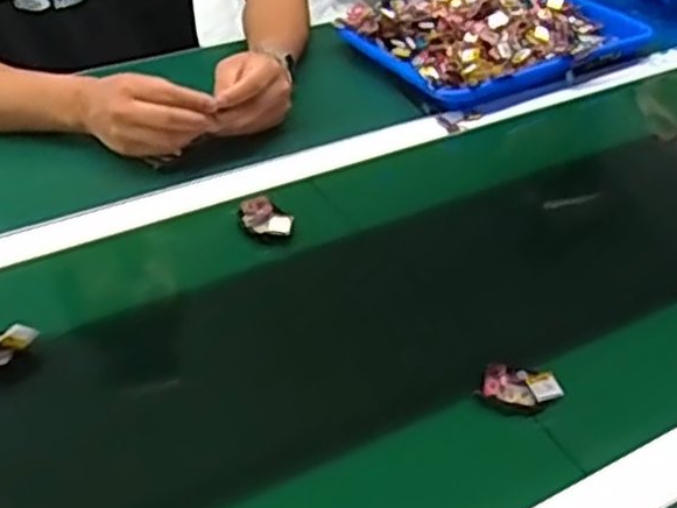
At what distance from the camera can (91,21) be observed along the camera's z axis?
1046mm

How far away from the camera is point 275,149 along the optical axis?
90.8cm

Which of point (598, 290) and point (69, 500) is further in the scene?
point (598, 290)

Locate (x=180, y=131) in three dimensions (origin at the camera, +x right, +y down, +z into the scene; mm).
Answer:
(-143, -112, 769)

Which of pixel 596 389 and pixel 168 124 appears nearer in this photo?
pixel 596 389

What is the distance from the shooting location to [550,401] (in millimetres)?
565

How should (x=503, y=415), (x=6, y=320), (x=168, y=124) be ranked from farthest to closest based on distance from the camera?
(x=6, y=320) → (x=168, y=124) → (x=503, y=415)

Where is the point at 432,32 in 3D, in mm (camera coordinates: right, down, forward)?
(111, -262, 975)

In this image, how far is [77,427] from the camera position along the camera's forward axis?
50.04 inches

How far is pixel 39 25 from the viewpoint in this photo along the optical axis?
3.352ft

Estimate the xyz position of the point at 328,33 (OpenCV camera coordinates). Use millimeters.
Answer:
(-12, -268, 1012)

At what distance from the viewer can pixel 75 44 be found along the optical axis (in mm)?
1053

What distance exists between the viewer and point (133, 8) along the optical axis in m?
1.068

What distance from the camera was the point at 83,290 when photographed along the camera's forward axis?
4.074 ft

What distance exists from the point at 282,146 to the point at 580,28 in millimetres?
417

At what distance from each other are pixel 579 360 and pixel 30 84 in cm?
57.7

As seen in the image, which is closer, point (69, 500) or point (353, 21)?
point (353, 21)

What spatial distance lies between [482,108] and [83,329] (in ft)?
2.277

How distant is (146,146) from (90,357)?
568 millimetres

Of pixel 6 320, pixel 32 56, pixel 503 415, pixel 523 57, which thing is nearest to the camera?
pixel 503 415

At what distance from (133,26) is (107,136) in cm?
34.1

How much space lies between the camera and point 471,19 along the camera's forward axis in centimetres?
98.3

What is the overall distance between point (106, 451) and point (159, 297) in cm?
24.3
